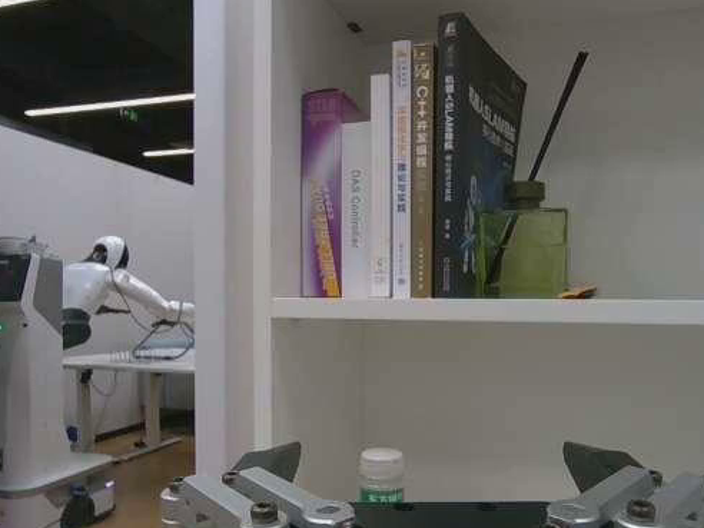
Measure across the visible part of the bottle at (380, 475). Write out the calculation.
True size ≈ 3.9 cm
Opposite edges: (359, 475), (402, 475)
Size in the image = 402 - 359 = 43 px
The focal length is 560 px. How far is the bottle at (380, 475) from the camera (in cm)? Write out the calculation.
Depth = focal length · true size / size in the image = 560 · 3.9 / 43 = 50.8 cm
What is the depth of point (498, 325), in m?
0.68
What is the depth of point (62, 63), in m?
6.44
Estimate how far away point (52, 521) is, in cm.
242.9
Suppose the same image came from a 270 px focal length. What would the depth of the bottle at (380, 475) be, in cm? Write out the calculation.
Depth = focal length · true size / size in the image = 270 · 3.9 / 43 = 24.5 cm
